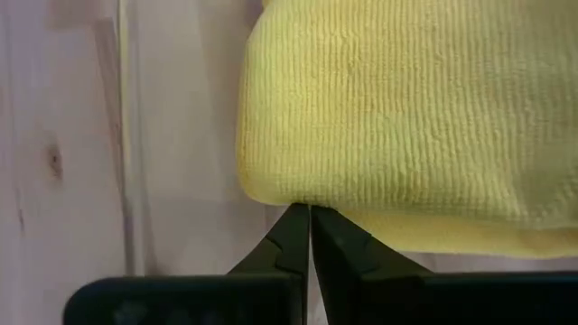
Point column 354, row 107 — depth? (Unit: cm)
10.2 centimeters

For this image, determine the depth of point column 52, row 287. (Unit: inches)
6.7 inches

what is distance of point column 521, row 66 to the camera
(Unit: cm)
9.8 centimeters

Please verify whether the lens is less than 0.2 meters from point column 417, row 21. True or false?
True

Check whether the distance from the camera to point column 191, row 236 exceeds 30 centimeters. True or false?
False

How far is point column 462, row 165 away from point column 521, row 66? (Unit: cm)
4.0 centimeters

